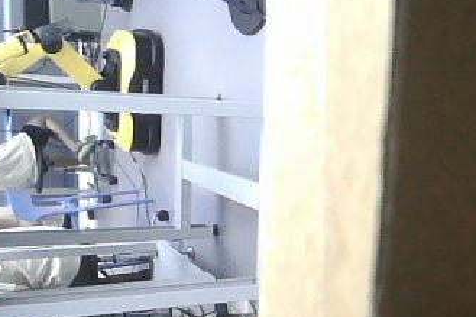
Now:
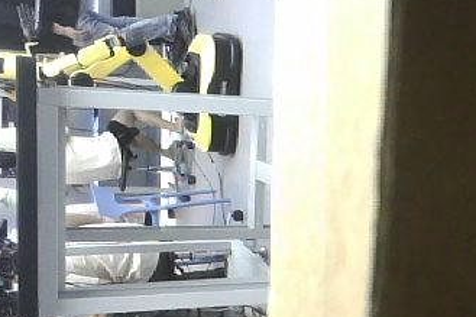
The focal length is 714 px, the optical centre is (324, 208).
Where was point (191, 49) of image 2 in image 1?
[110, 46]
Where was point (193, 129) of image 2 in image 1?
[113, 128]
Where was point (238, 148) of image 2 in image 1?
[161, 147]
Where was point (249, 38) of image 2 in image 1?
[171, 35]
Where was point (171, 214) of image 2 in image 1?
[91, 216]
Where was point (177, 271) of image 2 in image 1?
[100, 274]
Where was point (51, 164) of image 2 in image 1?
out of view
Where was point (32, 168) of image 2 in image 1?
out of view
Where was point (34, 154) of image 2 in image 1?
out of view
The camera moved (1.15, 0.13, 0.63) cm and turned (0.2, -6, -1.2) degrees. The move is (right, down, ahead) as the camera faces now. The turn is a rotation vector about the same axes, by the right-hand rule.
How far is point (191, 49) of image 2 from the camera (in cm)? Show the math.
In image 1: (110, 46)
Lens distortion: small
With the camera's turn undone = (110, 46) rotated by (-0.2, 6, 1.2) degrees = (193, 49)
Disparity in x = 193 − 191 = 2 px, too small to triangulate
Estimated depth ≈ 384.6 cm
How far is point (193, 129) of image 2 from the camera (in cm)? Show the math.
In image 1: (113, 128)
Lens distortion: small
With the camera's turn undone = (113, 128) rotated by (-0.2, 6, 1.2) degrees = (194, 129)
Disparity in x = 194 − 193 = 1 px, too small to triangulate
Estimated depth ≈ 407.9 cm
